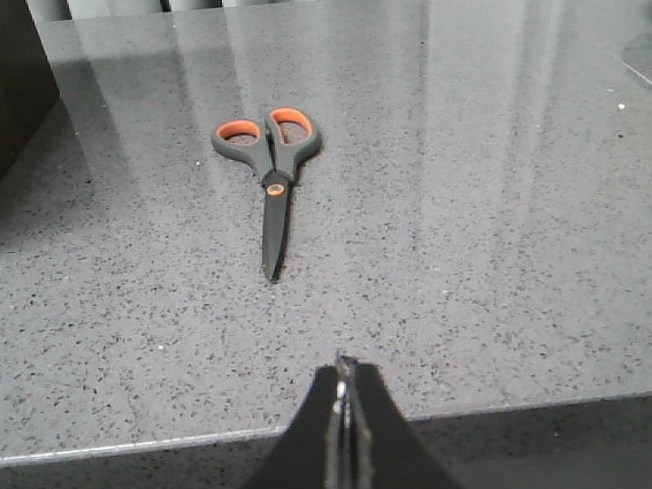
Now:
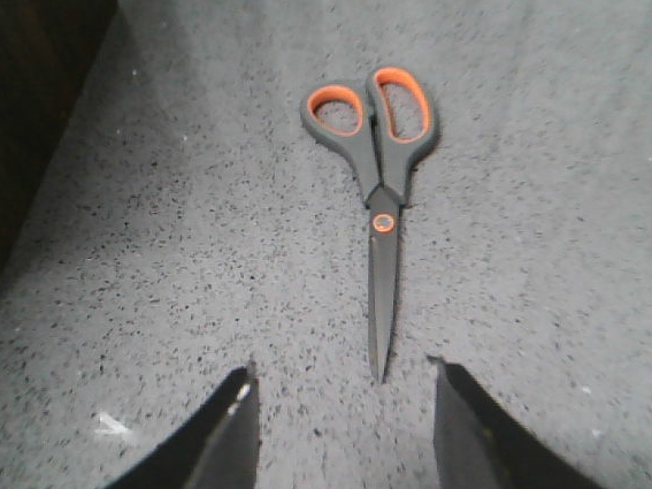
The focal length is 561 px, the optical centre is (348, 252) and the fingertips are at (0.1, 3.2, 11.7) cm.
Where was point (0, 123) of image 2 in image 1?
out of view
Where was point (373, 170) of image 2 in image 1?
[268, 162]
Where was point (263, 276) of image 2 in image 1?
[177, 235]
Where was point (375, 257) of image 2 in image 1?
[268, 209]
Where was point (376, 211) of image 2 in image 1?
[270, 183]
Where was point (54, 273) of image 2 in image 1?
out of view
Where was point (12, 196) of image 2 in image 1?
out of view
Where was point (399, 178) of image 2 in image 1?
[289, 164]
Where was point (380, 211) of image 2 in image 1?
[273, 183]
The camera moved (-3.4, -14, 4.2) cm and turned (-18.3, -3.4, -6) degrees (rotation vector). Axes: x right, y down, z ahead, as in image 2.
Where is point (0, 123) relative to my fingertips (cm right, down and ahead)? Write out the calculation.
Match in image 1: out of view, so can't triangulate
Depth by eye ~ 28.4 cm
Right of the camera ~ -17.4 cm
Down from the camera ~ -6.4 cm
Offset = (right, down, depth) - fingertips = (-17.4, -6.4, 28.4) - (0.1, 3.2, 11.7) = (-17.5, -9.6, 16.7) cm
If I closed now, would that point be between the fingertips? no
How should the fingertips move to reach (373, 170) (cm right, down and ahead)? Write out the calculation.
Match in image 1: (268, 162)
Lens distortion: small
Without the rotation = (268, 162) rotated by (18.3, 3.4, 6) degrees = (316, -45)
Shift in y = -45 - 170 = -215 px
Pixels from centre = -45 - 252 = -297 px
Depth = (focal length * move down - pixels from centre * move ahead) / shift = (561 * (-14) - (-297) * 4.2) / (-215) = (-7854 - (-1247.4)) / (-215) = -6606.6 / (-215) = 30.7 cm
Right of the camera = (x - centre x) * depth / focal length = (373 - 348) * 30.7 / 561 = 1.4 cm
Down from the camera = (y - centre y) * depth / focal length = (170 - 252) * 30.7 / 561 = -4.5 cm
Offset = (right, down, depth) - fingertips = (1.4, -4.5, 30.7) - (0.1, 3.2, 11.7) = (1.3, -7.7, 19.0) cm
If I closed now, would that point be between the fingertips? no
